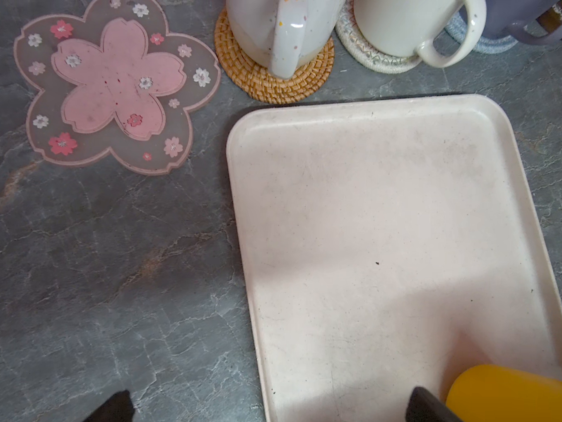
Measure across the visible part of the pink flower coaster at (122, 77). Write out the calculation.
Actual span ≈ 13.9 cm
Edge pixels: (34, 86), (217, 86)
Span in pixels = 217 - 34 = 183 px
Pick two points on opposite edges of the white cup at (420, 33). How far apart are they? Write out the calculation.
Actual span ≈ 9.2 cm
Edge pixels: (362, 33), (481, 33)
Span in pixels = 481 - 362 = 119 px
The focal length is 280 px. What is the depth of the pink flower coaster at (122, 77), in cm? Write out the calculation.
Distance from the camera = focal length × actual span / span in pixels = 280 × 13.9 / 183 = 21.3 cm
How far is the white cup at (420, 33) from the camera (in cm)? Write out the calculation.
Distance from the camera = focal length × actual span / span in pixels = 280 × 9.2 / 119 = 21.6 cm
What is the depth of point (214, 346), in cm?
21.0
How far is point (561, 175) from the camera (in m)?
0.28
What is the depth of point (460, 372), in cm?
23.4
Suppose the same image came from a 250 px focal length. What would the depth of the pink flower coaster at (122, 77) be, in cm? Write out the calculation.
Distance from the camera = focal length × actual span / span in pixels = 250 × 13.9 / 183 = 19.0 cm
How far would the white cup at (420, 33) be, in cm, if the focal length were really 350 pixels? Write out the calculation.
Distance from the camera = focal length × actual span / span in pixels = 350 × 9.2 / 119 = 27.1 cm
